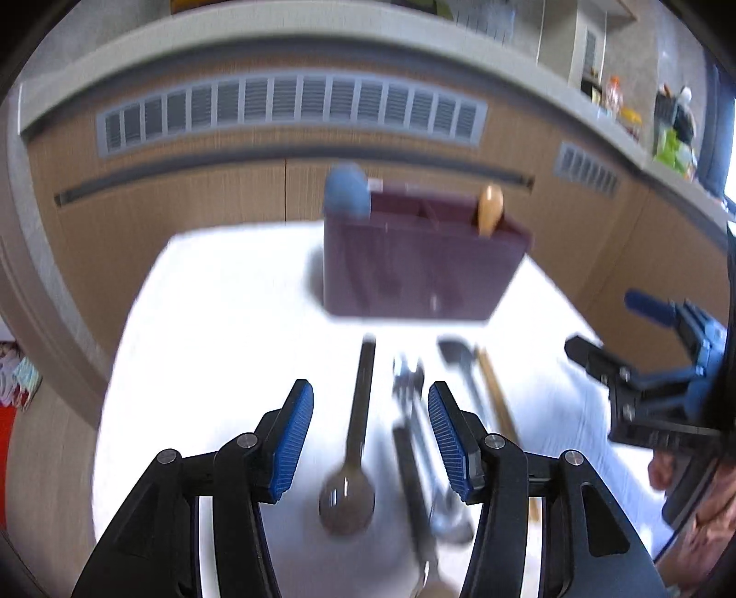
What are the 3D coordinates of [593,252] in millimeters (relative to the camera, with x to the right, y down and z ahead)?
(648, -169, 614)

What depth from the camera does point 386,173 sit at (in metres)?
0.385

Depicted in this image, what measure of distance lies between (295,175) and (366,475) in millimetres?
369

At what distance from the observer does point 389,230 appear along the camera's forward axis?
0.199 m

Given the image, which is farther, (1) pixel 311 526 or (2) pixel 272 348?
(2) pixel 272 348

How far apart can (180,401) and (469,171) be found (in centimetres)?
49.5

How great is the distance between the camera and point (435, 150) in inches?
14.50

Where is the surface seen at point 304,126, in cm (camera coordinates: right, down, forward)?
(-8.5, -24.3, 30.8)

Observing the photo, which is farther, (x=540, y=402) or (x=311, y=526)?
(x=540, y=402)

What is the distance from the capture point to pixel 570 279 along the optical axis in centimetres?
66.4

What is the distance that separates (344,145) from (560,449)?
1.416 ft

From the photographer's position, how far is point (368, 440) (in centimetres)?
18.0

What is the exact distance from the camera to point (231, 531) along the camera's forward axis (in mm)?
42

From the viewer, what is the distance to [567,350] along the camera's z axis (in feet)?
0.463

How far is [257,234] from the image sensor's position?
362mm

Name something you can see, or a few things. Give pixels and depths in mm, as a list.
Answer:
- dark-handled metal spoon (350, 488): 148 mm

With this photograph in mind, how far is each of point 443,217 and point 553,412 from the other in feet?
0.725

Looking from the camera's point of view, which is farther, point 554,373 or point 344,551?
point 554,373
